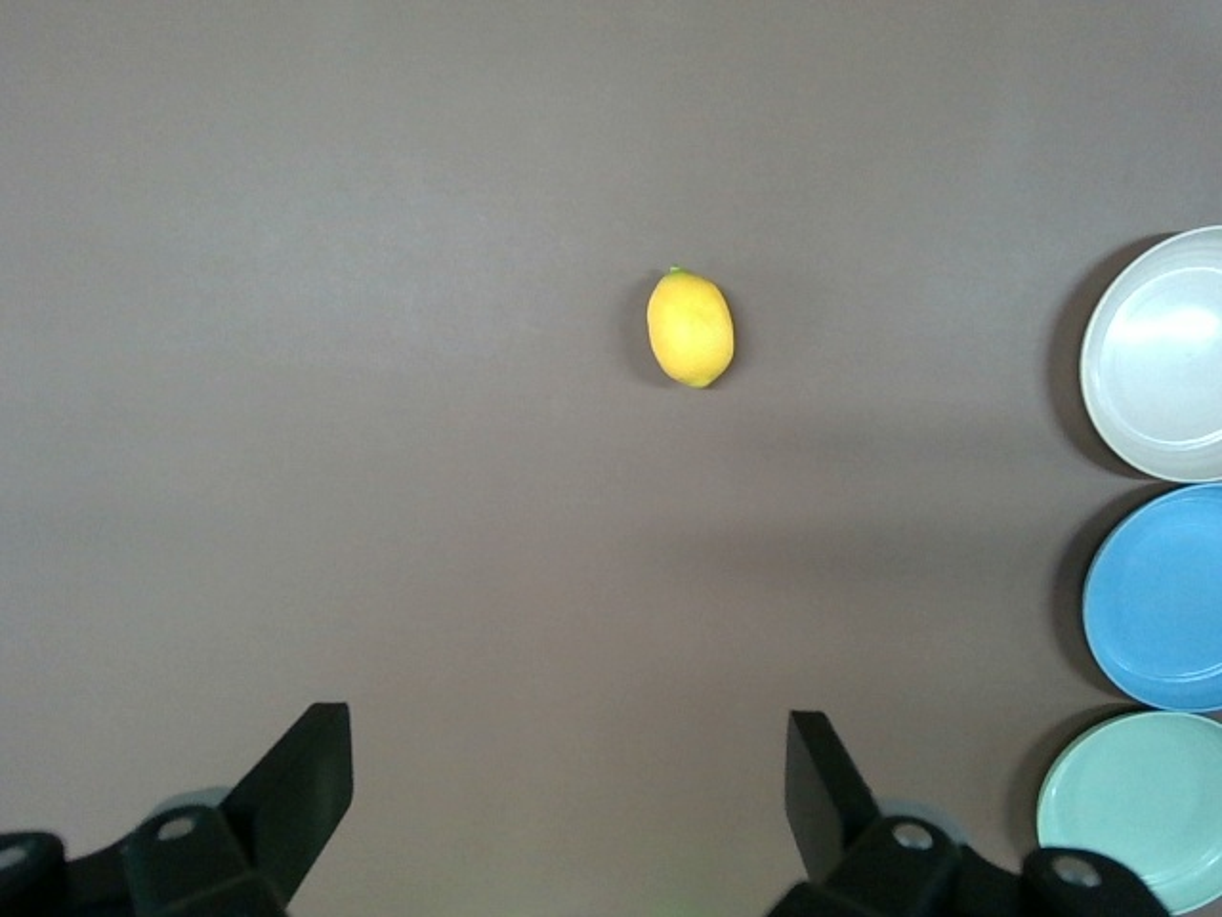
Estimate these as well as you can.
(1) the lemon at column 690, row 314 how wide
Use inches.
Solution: 2.5 in.
